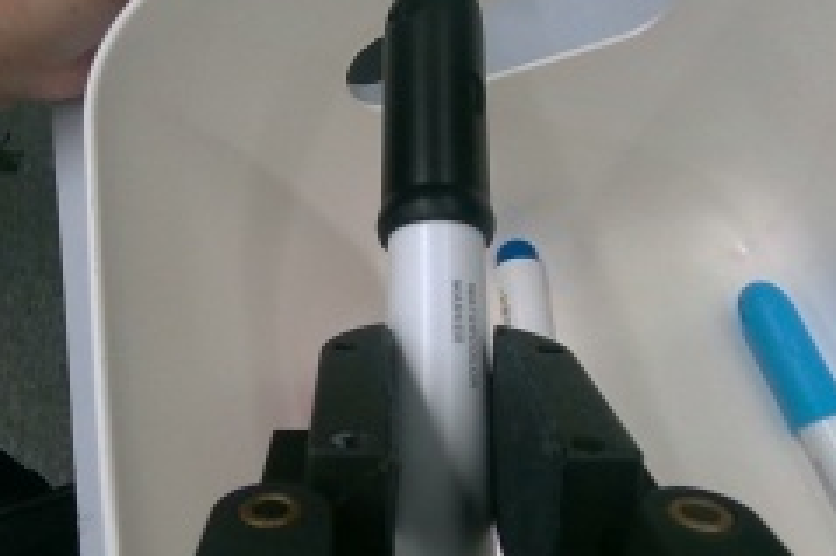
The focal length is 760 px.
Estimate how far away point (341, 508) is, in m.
0.076
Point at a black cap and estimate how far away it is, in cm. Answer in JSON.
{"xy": [431, 176], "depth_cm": 11.1}
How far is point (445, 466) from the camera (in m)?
0.093
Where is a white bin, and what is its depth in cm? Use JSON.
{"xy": [201, 229], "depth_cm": 17.7}
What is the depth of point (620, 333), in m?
0.249
